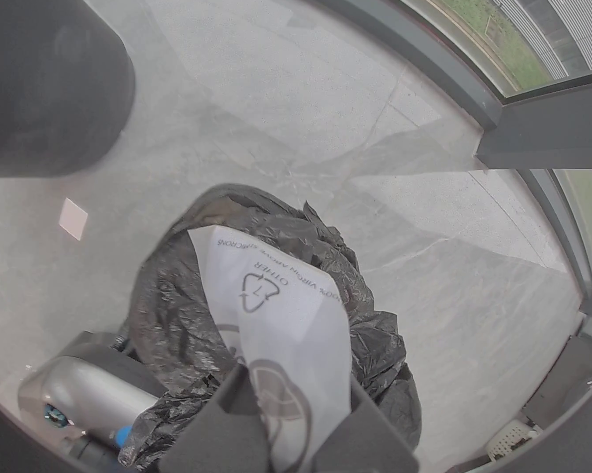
Depth to pixel [290, 134], please. Answer in millimetres. Answer in JSON.
=> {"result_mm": 393}
For this image, determine the depth of pixel [120, 248]. Answer in millimetres. Answer in JSON.
=> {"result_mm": 384}
Estimate depth: pixel [122, 293]. Answer in millimetres. Answer in JSON.
=> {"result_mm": 406}
For this image, is pixel [106, 168] less than 200 millimeters away from the camera? Answer in JSON.
=> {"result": false}
How far apart, point to point, are pixel [122, 293] and pixel [470, 71], in millimetres? Answer in JSON.
=> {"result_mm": 916}
Of pixel [140, 53] and pixel [470, 71], which lies nearer to the camera? Answer in JSON.
=> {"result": "pixel [140, 53]"}
please estimate depth for pixel [388, 144]
Answer in millimetres. Answer in JSON.
=> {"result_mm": 428}
